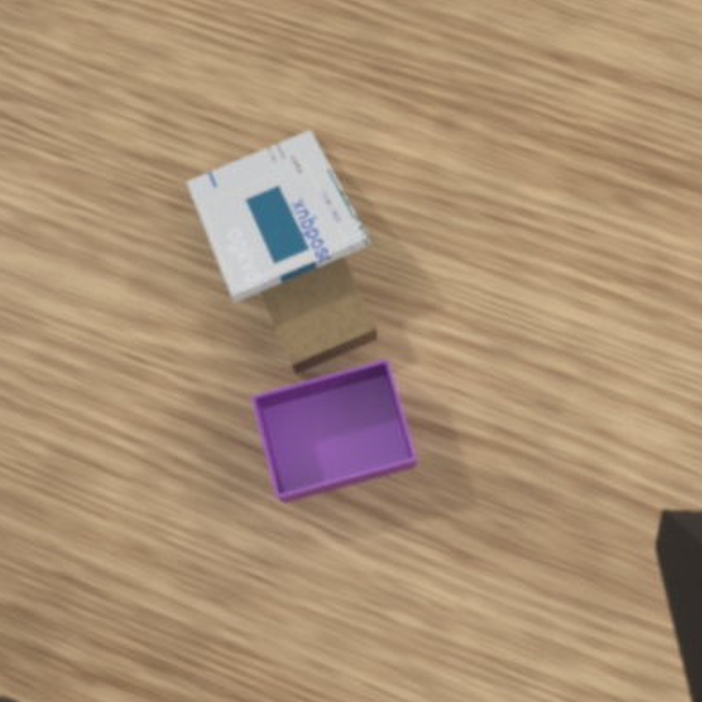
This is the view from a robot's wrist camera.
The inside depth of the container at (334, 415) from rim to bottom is 2.6 cm.
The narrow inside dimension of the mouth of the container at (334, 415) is 4.7 cm.
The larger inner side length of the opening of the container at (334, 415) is 6.5 cm.
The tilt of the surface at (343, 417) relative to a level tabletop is 0°.
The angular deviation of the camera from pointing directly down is 15°.
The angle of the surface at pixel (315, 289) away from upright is 90°.
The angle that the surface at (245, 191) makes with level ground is 22°.
